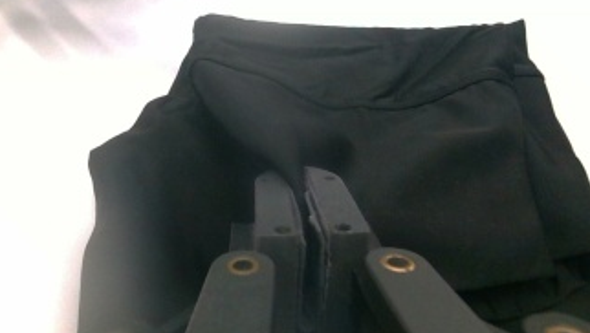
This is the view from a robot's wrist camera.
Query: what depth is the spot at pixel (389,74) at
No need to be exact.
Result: The spot at pixel (389,74) sits about 23 centimetres away.
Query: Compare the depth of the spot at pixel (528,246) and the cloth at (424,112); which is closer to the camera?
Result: Pretty sure it's the spot at pixel (528,246).
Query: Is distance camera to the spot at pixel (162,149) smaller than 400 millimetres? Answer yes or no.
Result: Yes
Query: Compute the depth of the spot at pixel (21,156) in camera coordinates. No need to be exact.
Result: Approximately 19 centimetres.
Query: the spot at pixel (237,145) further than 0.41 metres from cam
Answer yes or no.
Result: No
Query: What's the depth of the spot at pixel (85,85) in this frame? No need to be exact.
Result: The depth is 23 centimetres.
